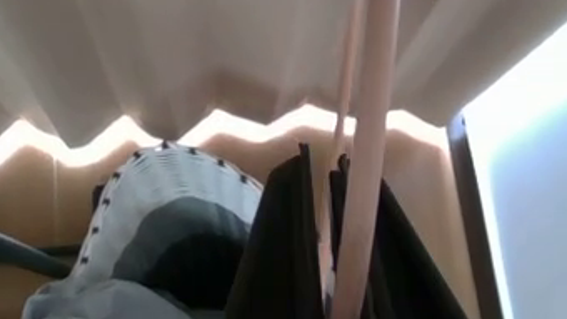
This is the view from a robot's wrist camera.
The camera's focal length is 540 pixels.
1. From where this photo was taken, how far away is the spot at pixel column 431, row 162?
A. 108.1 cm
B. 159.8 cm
A
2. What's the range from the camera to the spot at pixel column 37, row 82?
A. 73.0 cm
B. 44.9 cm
A
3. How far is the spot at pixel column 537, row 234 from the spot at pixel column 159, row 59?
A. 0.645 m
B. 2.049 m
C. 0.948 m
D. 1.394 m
A
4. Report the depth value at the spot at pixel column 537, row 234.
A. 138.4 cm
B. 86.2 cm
B
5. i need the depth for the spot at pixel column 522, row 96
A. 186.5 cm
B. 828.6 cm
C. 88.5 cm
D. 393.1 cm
C
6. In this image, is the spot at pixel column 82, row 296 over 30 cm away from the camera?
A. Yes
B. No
A
